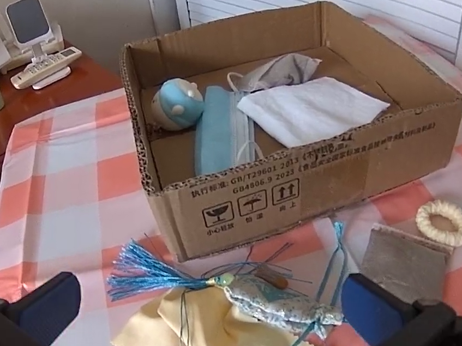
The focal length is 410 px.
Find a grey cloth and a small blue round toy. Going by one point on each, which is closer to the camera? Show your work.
Grey cloth: at (284, 68), depth ~ 41.0 cm
Small blue round toy: at (180, 103), depth ~ 35.8 cm
Depths: 35.8 < 41.0
Closer to the camera: small blue round toy
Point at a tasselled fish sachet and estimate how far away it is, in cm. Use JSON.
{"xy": [270, 299], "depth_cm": 22.9}
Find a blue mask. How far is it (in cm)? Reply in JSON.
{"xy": [224, 131], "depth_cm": 35.2}
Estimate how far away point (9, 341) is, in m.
0.073
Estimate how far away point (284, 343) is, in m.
0.239
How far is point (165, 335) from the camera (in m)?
0.241
